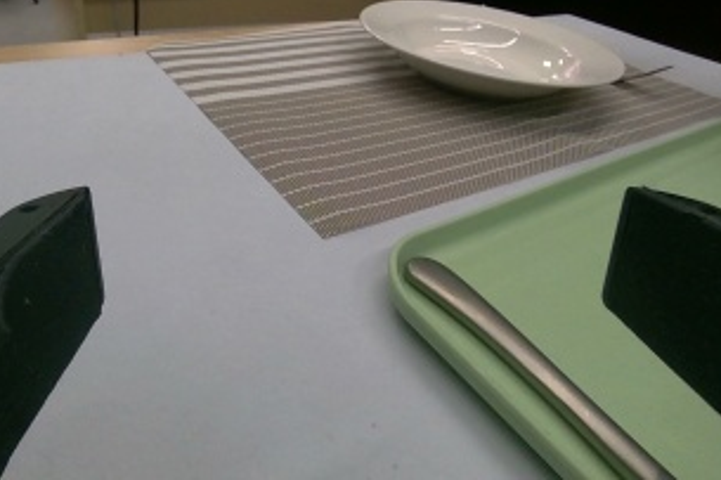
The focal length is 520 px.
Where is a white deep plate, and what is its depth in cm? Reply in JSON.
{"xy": [490, 50], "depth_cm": 48.0}
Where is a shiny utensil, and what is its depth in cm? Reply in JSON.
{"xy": [431, 277], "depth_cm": 20.7}
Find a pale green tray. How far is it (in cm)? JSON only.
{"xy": [528, 249], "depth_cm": 24.2}
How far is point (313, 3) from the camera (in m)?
1.810
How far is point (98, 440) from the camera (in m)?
0.149
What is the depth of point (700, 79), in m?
0.507
